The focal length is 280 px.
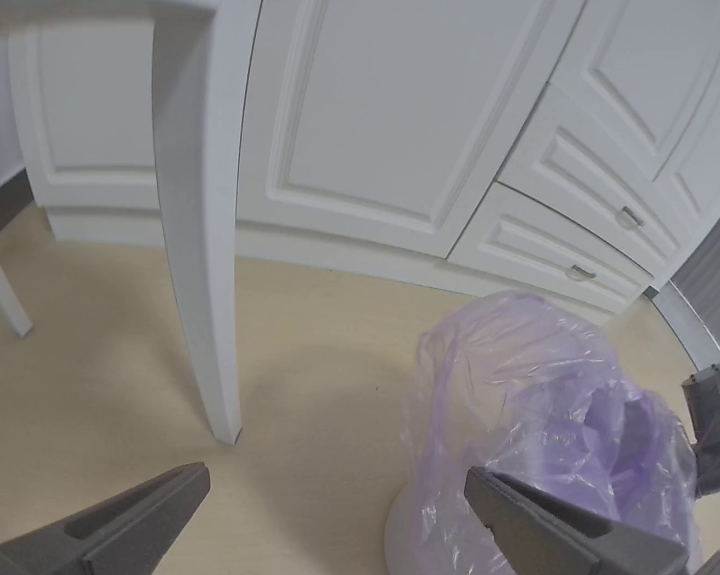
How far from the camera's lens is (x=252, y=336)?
396 millimetres

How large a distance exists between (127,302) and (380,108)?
1.556 feet

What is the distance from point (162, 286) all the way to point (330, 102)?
0.380 m

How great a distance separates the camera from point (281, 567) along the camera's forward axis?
7.51 inches

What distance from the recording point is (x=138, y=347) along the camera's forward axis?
0.317 meters

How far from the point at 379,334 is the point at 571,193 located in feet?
1.519

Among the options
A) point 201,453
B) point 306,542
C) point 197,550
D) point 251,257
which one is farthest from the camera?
point 251,257

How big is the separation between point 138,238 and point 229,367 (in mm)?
439

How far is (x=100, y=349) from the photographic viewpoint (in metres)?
0.292

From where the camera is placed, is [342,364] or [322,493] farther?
[342,364]

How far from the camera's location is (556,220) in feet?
1.725

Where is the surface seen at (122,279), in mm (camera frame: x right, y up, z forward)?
(-399, 27, 389)

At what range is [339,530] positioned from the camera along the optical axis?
0.779ft

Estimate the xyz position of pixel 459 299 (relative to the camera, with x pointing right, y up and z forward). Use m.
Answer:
(0.231, -0.023, 0.648)

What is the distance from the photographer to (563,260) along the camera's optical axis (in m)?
0.606

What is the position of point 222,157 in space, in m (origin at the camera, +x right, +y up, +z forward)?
(-0.050, 0.050, 0.096)

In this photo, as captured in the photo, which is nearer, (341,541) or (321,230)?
(341,541)

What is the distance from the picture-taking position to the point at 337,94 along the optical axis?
352 millimetres

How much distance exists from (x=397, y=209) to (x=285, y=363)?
314mm

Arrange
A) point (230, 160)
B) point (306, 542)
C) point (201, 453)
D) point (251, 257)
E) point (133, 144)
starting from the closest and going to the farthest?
point (230, 160) < point (306, 542) < point (201, 453) < point (133, 144) < point (251, 257)

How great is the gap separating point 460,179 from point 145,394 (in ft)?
1.838

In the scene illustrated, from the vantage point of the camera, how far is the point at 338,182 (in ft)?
1.451

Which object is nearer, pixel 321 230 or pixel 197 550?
pixel 197 550
